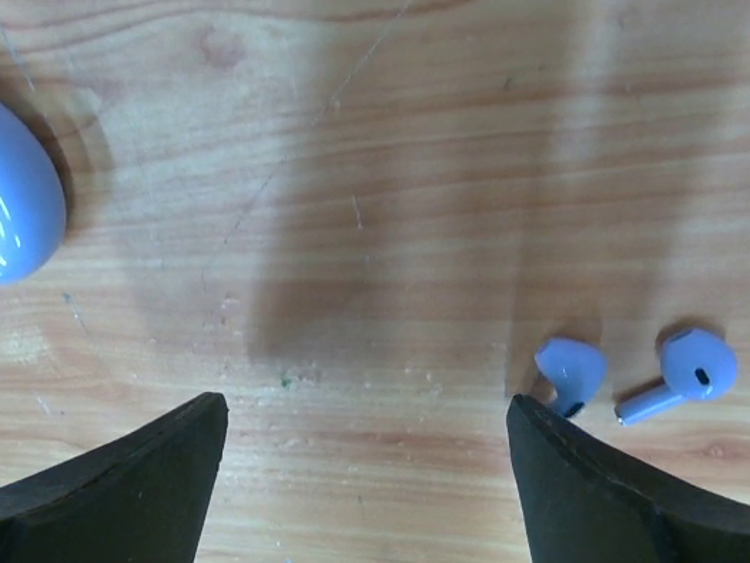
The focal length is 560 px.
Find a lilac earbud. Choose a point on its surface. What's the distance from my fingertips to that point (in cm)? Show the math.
Where the fingertips would meet: pixel (365, 410), depth ≈ 14.9 cm
Lilac earbud: pixel (699, 365), depth ≈ 12.6 cm
Ahead = object depth − fingertip depth = 12.6 − 14.9 = -2.3 cm
Right of the fingertips ≈ 7.7 cm
Down from the fingertips ≈ -1.3 cm
Total distance = √(ahead² + right² + down²) = √((-2.3)² + 7.7² + (-1.3)²) = 8.1 cm
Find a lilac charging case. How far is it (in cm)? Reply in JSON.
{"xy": [2, 211], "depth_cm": 12.0}
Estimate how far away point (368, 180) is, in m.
0.123
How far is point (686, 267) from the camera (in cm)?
12.3
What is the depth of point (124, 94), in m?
0.120
